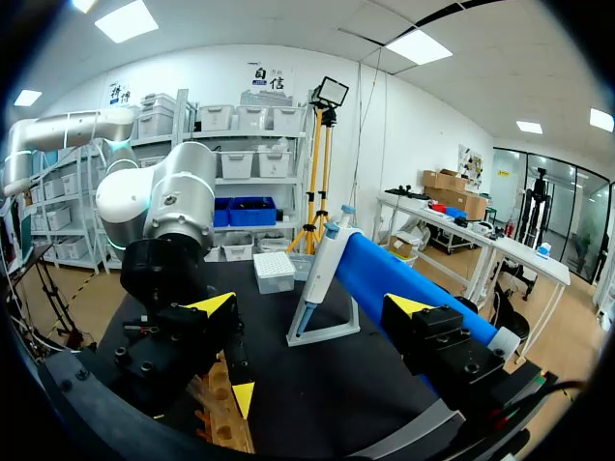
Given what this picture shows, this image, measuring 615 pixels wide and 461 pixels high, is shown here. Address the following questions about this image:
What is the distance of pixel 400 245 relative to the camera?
1995mm

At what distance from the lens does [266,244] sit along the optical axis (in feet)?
6.68

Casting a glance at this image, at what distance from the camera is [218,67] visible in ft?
5.27

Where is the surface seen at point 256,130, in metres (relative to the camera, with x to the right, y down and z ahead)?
(-0.435, -0.842, 1.548)

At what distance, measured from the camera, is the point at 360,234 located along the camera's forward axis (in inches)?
10.10

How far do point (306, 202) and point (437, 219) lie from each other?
4.033 feet

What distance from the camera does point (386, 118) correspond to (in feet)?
7.88

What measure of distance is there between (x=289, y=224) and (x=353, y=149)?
1345mm

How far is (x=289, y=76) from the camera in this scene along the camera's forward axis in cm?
188.9

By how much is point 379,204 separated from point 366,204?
0.23 meters

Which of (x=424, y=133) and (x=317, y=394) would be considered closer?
(x=317, y=394)

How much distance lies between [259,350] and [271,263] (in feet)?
0.89

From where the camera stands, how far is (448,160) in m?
2.99

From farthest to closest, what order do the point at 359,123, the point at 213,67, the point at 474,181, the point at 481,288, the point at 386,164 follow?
the point at 474,181 > the point at 386,164 > the point at 359,123 > the point at 213,67 > the point at 481,288

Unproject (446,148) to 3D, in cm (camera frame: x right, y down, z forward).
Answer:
(254.2, -149.3, 288.1)

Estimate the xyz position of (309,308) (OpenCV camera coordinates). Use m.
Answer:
(0.003, 0.118, 0.293)

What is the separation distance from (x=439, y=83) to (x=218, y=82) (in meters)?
3.06

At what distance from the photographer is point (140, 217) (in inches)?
8.89

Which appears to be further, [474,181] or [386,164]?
[474,181]

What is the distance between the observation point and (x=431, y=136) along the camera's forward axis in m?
2.71

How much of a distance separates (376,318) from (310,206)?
1.62 metres

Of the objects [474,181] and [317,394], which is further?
[474,181]

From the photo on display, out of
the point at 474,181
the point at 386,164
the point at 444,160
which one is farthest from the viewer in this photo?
the point at 474,181
